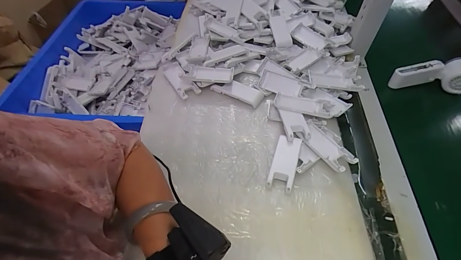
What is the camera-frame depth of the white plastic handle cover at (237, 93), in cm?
49.8
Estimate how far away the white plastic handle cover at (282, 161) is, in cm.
39.7
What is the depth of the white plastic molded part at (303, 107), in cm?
45.1
